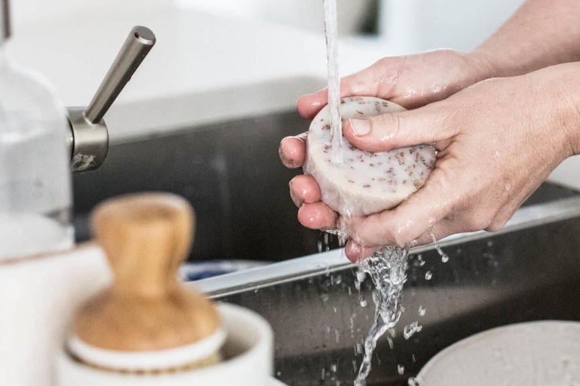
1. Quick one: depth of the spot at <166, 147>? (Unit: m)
1.77 m
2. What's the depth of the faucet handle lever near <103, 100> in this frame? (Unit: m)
1.20 m
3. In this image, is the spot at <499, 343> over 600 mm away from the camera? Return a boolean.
true
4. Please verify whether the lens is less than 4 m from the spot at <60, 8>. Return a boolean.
true
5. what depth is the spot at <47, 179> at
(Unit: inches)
38 in
